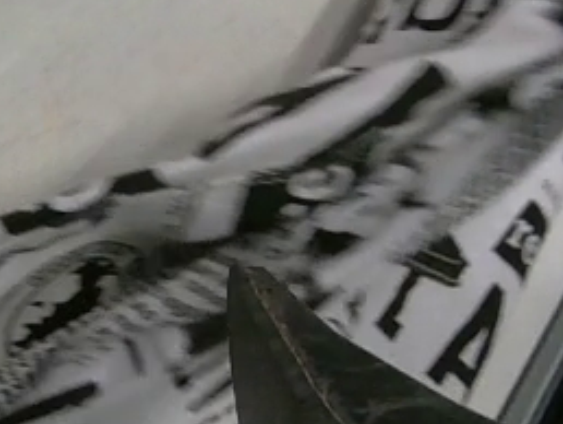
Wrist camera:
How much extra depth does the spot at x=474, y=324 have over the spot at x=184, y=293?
It's 14.0 centimetres farther away.
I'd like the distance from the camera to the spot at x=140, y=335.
Estimated at 22.6 centimetres.
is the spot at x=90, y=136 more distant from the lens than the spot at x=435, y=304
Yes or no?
no
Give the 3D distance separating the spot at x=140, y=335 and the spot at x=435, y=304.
I'd say 14.8 centimetres.
